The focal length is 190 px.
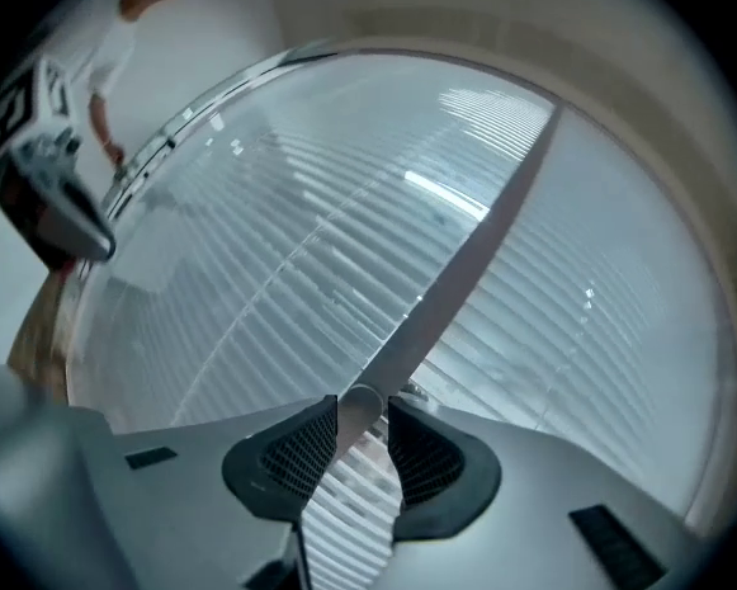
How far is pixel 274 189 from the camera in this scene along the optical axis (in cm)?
25.8

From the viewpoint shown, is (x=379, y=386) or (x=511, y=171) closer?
(x=379, y=386)

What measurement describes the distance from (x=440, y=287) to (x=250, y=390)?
212 millimetres

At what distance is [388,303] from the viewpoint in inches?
6.80

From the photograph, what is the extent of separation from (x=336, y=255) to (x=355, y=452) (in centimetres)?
18.5

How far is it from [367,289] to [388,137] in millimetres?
265

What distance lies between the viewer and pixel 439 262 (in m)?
0.176

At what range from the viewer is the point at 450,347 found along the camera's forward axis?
0.146 metres

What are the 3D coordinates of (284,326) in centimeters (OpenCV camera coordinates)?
(-8.6, 3.2, 18.4)

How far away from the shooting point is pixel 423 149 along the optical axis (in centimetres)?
24.2

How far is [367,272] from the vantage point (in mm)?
188

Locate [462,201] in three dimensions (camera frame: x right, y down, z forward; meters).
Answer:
(0.110, -0.109, 0.200)

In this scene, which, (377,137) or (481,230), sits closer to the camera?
(481,230)

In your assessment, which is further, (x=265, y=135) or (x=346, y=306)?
(x=265, y=135)

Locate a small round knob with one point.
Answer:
(360, 405)

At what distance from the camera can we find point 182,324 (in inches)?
8.19

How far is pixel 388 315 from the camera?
0.169 meters

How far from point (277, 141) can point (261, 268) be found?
1.026 ft
